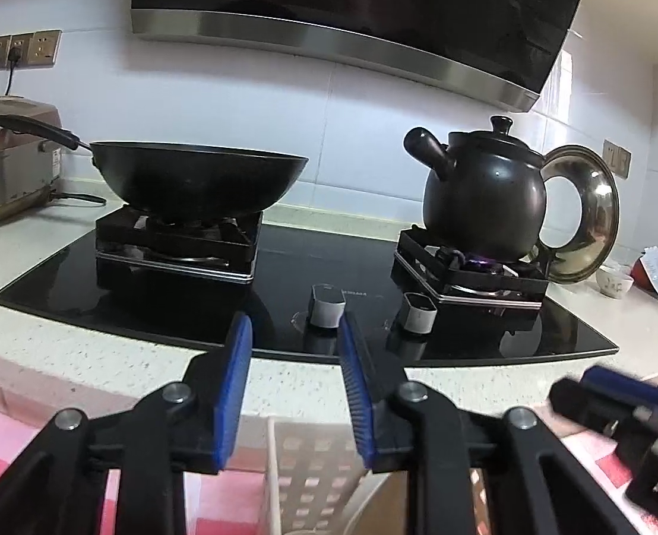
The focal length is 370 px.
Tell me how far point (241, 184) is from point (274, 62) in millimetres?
449

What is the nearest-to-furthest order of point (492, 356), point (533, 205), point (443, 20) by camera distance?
point (492, 356), point (533, 205), point (443, 20)

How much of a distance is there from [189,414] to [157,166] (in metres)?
0.34

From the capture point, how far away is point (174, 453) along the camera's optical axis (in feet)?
0.20

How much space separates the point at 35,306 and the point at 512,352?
20.26 inches

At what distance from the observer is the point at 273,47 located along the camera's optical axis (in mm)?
632

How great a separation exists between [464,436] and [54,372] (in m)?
0.28

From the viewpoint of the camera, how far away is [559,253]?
69.7cm

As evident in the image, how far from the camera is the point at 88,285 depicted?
338 millimetres

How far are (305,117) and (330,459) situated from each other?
0.70 m

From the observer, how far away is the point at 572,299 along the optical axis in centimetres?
62.8

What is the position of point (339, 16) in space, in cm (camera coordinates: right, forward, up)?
(3.1, 56.5, 46.1)

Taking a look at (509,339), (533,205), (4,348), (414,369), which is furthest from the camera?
(533,205)

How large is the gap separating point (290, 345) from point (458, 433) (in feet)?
0.89

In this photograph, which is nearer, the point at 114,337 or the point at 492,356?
the point at 114,337

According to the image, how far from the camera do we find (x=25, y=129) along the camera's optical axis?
36.2 cm

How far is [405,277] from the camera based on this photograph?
0.57 meters

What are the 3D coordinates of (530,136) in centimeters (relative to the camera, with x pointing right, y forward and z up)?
(54.9, 83.5, 33.3)

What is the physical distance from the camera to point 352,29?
587mm

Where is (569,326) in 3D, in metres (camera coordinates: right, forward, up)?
(0.375, 0.478, -0.100)

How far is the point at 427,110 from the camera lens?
0.77 m

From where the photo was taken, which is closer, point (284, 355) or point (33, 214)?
point (284, 355)
